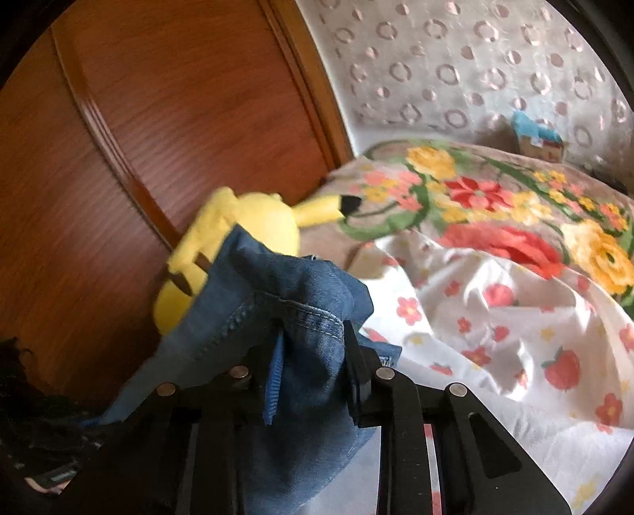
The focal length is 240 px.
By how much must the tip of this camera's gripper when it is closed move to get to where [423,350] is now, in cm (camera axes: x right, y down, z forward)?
(15.1, 8.1, 15.6)

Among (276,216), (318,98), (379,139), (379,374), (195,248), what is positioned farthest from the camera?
(379,139)

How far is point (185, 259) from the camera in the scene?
0.423 meters

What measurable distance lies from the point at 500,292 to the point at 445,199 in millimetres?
418

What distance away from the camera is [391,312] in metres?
0.334

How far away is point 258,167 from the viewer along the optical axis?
728 millimetres

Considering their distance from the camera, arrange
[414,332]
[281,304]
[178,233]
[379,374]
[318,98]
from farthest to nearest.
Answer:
1. [318,98]
2. [178,233]
3. [414,332]
4. [281,304]
5. [379,374]

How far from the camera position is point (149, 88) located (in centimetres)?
39.8

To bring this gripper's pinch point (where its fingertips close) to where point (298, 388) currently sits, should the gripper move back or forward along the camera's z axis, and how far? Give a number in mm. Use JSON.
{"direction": "back", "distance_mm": 26}

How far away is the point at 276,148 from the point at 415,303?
0.658 metres

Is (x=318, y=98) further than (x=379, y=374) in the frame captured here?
Yes

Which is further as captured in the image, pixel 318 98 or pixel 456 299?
pixel 318 98

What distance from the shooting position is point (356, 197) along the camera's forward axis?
0.542 m

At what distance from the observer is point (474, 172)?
0.674 metres

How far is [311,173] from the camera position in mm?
905

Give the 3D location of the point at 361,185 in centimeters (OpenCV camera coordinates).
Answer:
(16.5, -24.6, 74.2)

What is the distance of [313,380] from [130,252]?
64.9 centimetres

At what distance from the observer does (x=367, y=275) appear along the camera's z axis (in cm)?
42.2

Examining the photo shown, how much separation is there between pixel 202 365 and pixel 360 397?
0.112 meters

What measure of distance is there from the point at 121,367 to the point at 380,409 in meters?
0.820

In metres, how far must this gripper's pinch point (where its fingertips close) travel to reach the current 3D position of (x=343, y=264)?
0.436

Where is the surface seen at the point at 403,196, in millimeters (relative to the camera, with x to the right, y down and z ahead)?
(289, -202, 693)

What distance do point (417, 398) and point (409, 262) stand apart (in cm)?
45.9

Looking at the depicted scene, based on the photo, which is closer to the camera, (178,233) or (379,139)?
(178,233)

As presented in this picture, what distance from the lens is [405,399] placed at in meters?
0.064

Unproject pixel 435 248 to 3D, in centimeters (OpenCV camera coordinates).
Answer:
(26.0, -2.8, 45.8)

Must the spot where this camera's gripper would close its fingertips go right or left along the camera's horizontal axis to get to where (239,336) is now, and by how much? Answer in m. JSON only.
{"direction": "left", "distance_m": 0.042}
